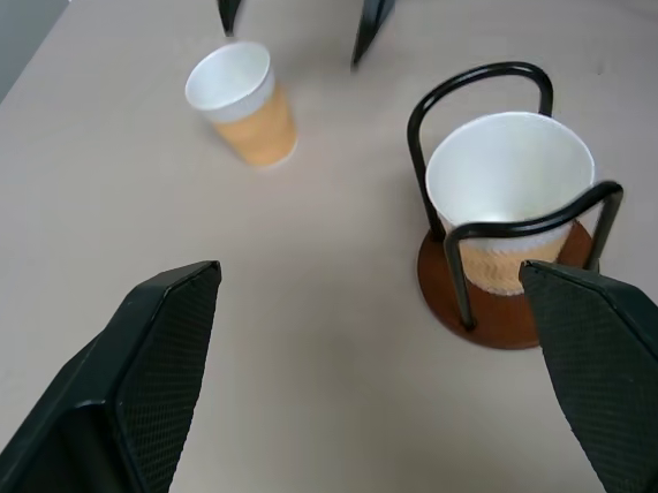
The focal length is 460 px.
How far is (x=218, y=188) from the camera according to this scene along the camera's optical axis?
15.89 inches

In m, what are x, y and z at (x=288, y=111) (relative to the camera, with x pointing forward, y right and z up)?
(0.381, -0.034, 0.114)

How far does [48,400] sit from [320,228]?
0.957 feet

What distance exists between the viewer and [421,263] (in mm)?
300

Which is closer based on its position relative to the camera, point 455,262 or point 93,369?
point 93,369

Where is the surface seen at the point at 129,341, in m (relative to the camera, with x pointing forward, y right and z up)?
(0.065, -0.029, -0.014)

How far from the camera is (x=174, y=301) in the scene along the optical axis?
77mm

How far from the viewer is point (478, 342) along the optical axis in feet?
0.873

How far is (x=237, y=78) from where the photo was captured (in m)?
0.365

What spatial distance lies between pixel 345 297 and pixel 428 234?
0.071m

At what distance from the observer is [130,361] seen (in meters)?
0.063

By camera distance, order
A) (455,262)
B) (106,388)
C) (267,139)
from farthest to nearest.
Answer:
1. (267,139)
2. (455,262)
3. (106,388)

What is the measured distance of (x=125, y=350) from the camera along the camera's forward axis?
0.210 feet

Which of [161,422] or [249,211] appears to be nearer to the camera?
[161,422]

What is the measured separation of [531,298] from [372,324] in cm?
20.1

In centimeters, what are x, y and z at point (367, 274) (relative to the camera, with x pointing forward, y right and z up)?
(31.6, 2.6, -2.0)

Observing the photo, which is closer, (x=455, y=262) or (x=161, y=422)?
(x=161, y=422)

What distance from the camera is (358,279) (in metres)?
0.316

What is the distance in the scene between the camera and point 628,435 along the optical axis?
6.9 centimetres

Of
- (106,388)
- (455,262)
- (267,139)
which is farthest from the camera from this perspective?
(267,139)

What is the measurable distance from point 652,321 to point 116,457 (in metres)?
0.080

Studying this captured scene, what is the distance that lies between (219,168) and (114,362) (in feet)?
1.211

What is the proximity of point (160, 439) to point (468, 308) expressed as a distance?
0.664 ft
